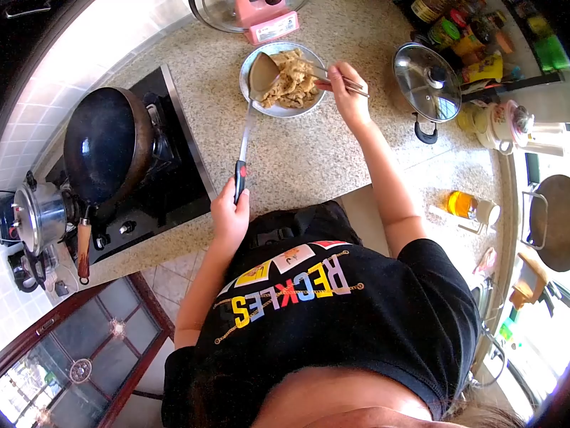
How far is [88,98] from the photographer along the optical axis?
0.307 metres

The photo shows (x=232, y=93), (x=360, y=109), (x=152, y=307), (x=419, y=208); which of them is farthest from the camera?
(x=152, y=307)

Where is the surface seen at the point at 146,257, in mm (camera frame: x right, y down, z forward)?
(-432, 141, 583)

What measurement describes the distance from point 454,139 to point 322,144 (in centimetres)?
44.3

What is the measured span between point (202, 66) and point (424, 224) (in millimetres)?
769

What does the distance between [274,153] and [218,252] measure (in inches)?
10.82

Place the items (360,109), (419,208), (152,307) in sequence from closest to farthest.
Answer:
(360,109) < (419,208) < (152,307)

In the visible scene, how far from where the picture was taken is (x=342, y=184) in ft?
1.730

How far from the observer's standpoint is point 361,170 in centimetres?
51.9

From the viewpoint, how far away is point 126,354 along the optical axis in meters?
1.039

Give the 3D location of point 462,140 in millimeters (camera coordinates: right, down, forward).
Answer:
(569, -223, 498)

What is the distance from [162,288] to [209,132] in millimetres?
1647

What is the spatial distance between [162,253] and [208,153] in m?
0.334

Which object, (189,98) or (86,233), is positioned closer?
(86,233)

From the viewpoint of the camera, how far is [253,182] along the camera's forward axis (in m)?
0.532

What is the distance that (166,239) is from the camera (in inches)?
22.61

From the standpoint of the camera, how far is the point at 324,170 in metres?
0.521

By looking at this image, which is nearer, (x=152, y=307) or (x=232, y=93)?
(x=232, y=93)

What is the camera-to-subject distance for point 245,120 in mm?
487

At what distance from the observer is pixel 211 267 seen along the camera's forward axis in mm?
360

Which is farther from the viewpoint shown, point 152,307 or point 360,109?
point 152,307

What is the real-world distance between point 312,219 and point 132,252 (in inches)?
22.75

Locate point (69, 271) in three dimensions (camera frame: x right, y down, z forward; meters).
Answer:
(-0.973, 0.275, 0.611)
